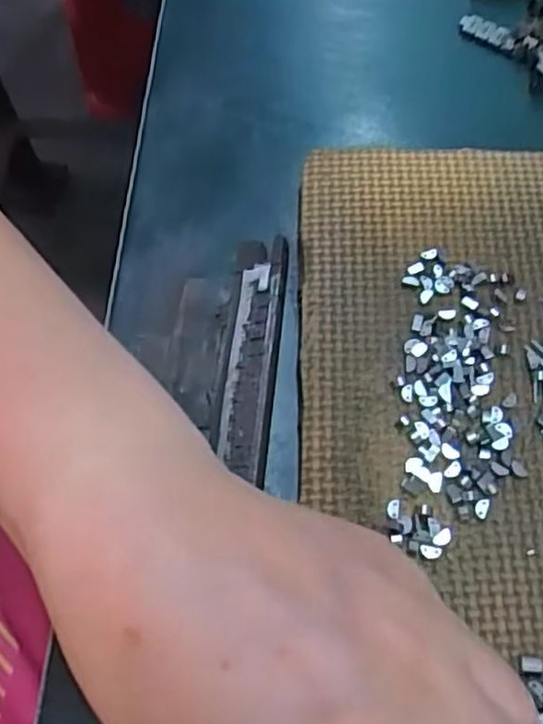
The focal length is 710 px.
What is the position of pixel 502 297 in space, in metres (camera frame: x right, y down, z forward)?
(0.088, -0.025, 0.264)

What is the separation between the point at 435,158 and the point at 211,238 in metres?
0.101

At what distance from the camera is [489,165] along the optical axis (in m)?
0.295

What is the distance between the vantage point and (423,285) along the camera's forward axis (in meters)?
0.267

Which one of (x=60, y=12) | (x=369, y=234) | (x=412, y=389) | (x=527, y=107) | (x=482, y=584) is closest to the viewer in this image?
(x=482, y=584)

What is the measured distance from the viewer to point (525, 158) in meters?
0.296

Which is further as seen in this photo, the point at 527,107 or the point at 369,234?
the point at 527,107

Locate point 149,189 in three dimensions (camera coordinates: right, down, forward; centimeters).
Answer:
(-5.2, -7.4, 30.6)

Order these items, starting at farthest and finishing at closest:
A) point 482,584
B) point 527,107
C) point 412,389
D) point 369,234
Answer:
point 527,107 > point 369,234 > point 412,389 > point 482,584

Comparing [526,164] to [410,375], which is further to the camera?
[526,164]

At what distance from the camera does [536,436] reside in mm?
243

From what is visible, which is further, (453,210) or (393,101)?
(393,101)

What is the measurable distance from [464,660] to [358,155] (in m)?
0.206

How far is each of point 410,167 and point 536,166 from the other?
0.177 ft

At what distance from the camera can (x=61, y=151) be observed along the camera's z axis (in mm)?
1190

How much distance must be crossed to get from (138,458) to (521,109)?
0.249 m

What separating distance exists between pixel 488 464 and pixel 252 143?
17.5 cm

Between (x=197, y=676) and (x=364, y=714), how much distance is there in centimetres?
3.4

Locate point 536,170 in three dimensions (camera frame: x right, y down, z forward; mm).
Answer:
(112, -81, 293)

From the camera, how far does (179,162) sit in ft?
1.024

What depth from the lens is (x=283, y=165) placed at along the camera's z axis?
1.021ft

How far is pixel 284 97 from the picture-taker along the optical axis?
33.0 centimetres

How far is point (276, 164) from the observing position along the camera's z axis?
31.3cm
